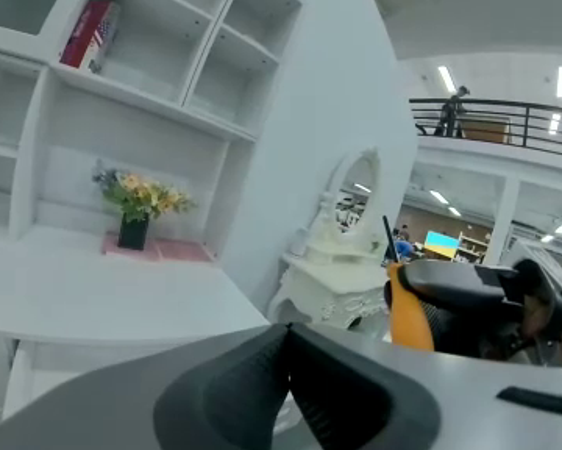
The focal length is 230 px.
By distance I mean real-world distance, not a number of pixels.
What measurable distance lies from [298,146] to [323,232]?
1.919 ft

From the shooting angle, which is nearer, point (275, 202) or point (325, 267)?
point (275, 202)

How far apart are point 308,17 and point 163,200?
47.97 inches

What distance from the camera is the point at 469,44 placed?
9.492 feet

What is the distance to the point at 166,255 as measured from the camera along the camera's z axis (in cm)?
83.0

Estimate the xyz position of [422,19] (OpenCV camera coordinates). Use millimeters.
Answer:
(2843, -4149, 3331)

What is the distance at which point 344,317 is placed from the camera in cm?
121.9

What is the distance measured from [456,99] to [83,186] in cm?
549.0

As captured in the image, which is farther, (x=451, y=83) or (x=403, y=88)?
(x=451, y=83)

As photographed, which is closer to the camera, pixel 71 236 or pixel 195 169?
pixel 71 236

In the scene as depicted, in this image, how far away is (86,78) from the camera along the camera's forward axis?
1.610 ft

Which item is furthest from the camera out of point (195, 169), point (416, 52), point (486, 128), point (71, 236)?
point (416, 52)

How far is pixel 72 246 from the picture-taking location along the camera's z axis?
0.628 meters

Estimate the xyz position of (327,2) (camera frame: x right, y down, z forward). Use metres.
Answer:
(0.264, -1.316, 1.048)

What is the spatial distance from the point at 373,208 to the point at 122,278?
1761 millimetres

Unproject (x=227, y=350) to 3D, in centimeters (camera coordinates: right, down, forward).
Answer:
(-2.1, 4.8, 8.4)

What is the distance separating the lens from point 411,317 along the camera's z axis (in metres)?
0.143

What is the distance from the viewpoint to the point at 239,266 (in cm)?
126.0

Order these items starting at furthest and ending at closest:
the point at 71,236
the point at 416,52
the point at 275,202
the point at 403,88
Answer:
the point at 416,52 → the point at 403,88 → the point at 275,202 → the point at 71,236

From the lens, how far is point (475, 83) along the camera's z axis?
11.967 feet

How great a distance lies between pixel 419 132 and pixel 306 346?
5.387 metres

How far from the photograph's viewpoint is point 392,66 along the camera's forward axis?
5.232 ft

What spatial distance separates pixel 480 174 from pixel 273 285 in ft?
13.430
